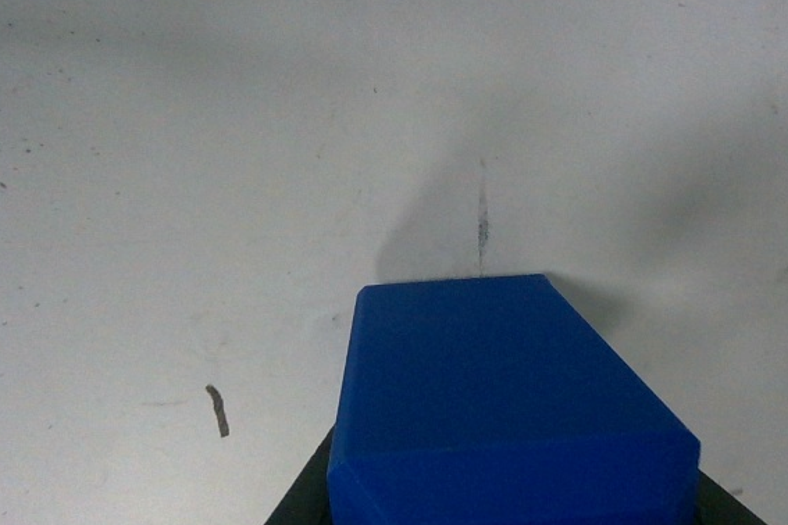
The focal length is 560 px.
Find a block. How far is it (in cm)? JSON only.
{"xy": [512, 477], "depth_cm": 6.2}
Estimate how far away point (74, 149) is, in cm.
12.5
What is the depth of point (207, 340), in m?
0.142
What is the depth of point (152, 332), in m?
0.140
